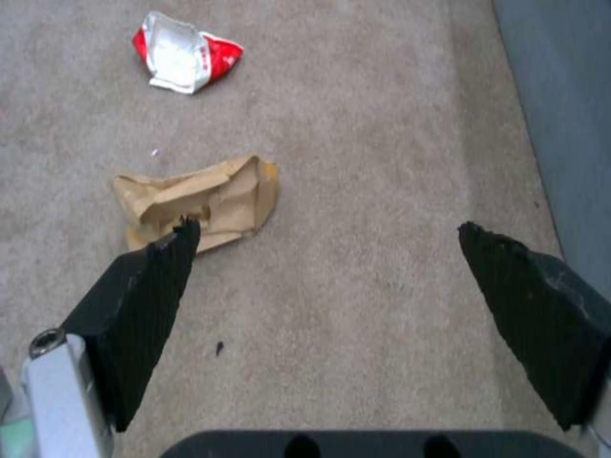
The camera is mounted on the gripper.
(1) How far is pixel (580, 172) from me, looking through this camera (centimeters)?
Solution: 39.6 centimeters from the camera.
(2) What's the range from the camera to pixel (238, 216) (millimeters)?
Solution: That's 352 millimeters.
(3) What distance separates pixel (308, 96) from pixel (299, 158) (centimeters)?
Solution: Estimated: 11.2 centimeters.
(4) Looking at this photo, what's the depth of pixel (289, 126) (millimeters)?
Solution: It's roughly 475 millimeters from the lens.
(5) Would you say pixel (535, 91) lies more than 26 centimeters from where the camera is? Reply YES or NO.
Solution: YES.
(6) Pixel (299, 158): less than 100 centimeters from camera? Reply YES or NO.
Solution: YES.
